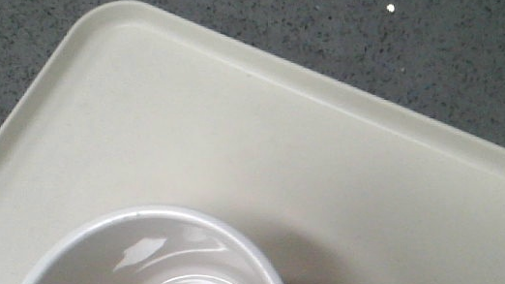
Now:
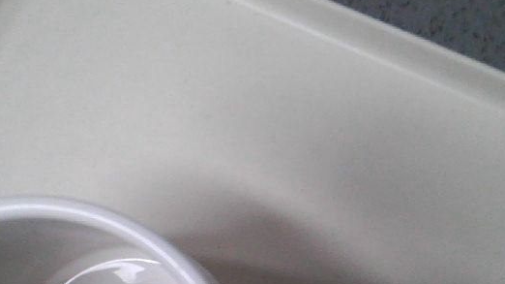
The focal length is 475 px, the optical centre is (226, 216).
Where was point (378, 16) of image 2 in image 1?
[367, 89]
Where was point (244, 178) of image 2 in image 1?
[258, 212]
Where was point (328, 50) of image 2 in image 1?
[327, 114]
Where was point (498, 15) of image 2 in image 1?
[462, 89]
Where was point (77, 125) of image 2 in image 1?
[125, 168]
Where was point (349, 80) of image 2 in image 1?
[344, 137]
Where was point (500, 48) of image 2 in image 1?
[464, 115]
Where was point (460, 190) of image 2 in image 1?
[433, 225]
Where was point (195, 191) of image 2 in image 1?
[218, 221]
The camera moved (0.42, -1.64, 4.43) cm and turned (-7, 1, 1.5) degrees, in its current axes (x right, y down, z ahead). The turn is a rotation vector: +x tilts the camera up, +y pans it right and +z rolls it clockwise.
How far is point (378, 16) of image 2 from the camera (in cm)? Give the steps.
Match in image 1: (367, 89)
Lens distortion: small
Corrected for the turn = (367, 89) rotated by (7, -1, -1.5) degrees = (359, 21)
Shift in x = 359 - 378 = -19 px
Pixels from centre = 359 - 226 = 133 px
Depth = (focal length * move right - pixels from centre * move ahead) / shift = (475 * 0.42 - 133 * 4.43) / (-19) = (199.5 - 589.19) / (-19) = -389.69 / (-19) = 20.5 cm
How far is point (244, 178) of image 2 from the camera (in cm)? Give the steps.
Match in image 1: (258, 212)
Lens distortion: small
Corrected for the turn = (258, 212) rotated by (7, -1, -1.5) degrees = (249, 153)
Shift in y = 153 - 178 = -25 px
Pixels from centre = 153 - 216 = -63 px
Depth = (focal length * move down - pixels from centre * move ahead) / shift = (475 * (-1.64) - (-63) * 4.43) / (-25) = (-779 - (-279.09)) / (-25) = -499.91 / (-25) = 20.0 cm
